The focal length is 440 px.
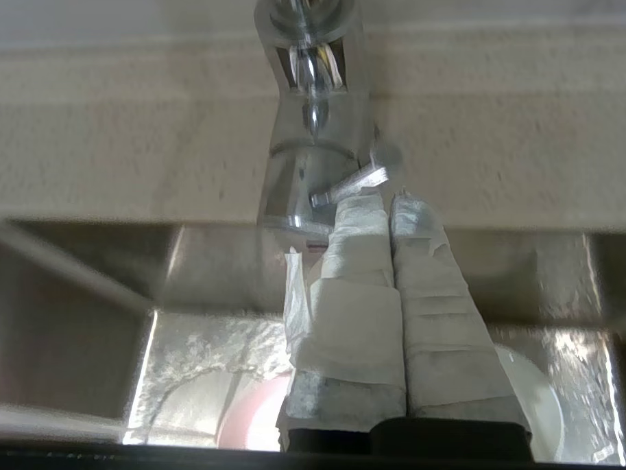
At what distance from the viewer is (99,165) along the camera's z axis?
328 millimetres

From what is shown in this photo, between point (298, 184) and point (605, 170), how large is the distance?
0.622ft

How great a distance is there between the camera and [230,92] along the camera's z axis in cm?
32.1

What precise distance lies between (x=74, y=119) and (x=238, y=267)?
16.9 cm

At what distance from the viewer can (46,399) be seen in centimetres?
39.7

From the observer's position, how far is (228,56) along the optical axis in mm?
293

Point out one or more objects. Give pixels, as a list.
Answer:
- thin lever [351, 184]

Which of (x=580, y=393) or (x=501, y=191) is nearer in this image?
(x=501, y=191)

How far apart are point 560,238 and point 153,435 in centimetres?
42.9

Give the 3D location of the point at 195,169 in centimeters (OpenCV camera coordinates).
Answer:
(-8.1, -4.5, 31.1)

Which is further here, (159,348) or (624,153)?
(159,348)

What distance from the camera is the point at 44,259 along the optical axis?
1.245 feet

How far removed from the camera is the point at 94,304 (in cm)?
43.5

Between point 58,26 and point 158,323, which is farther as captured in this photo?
point 158,323

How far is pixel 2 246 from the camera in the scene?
1.148 feet

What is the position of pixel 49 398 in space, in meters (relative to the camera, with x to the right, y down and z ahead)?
(-0.230, 0.143, 0.400)

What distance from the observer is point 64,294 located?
1.327 feet

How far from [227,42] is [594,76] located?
23.4 cm
